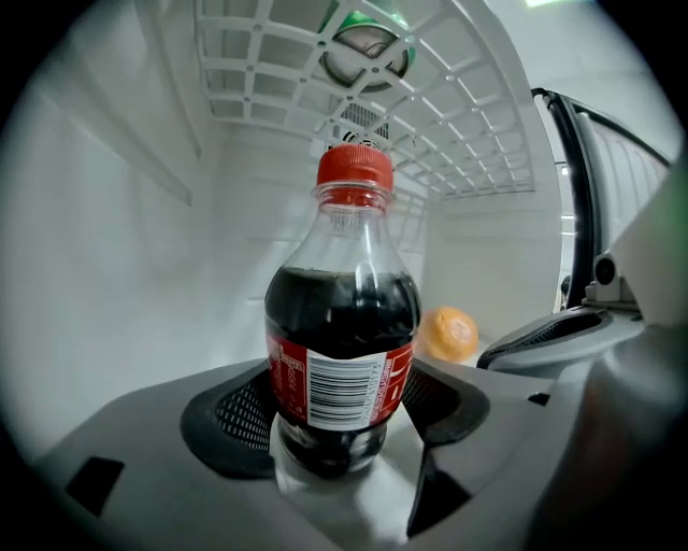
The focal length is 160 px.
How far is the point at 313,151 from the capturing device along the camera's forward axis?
14.9cm

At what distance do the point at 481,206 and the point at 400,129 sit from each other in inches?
6.91

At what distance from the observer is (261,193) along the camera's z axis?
0.134 m

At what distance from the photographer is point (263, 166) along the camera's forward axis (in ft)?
0.425

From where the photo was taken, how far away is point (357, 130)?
0.397 feet

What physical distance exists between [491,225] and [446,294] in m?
0.135

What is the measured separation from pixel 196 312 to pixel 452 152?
1.396 ft

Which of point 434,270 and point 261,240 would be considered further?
point 434,270

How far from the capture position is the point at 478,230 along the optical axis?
0.206 metres

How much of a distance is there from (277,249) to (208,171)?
0.319ft

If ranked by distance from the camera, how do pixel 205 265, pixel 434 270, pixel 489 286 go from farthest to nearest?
pixel 434 270 > pixel 489 286 > pixel 205 265

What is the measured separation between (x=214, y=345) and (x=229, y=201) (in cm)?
14.0

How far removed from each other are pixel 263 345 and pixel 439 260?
29.7 cm

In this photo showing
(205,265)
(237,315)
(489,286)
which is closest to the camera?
(205,265)

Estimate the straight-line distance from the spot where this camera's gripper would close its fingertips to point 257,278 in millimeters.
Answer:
112

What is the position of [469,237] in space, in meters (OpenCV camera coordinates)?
(0.202, -0.065, 0.220)

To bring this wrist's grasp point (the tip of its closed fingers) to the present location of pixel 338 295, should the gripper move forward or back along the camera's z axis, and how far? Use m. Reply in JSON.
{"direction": "back", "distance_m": 0.069}

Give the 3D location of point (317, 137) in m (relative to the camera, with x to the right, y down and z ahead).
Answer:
(-0.029, -0.153, 0.144)

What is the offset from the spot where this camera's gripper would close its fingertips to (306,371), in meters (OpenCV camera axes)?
(-0.018, -0.027, -0.069)

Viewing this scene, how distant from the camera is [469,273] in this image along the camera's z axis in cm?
22.5

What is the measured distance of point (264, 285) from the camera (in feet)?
0.497

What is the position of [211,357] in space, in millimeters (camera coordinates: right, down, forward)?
(-135, 82, 128)

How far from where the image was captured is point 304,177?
0.152m

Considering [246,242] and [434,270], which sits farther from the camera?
[434,270]

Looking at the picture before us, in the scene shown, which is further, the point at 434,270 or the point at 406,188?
the point at 434,270

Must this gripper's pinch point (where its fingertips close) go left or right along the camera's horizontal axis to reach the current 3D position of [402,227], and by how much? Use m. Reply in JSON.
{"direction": "right", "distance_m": 0.081}

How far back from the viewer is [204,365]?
4.83 inches
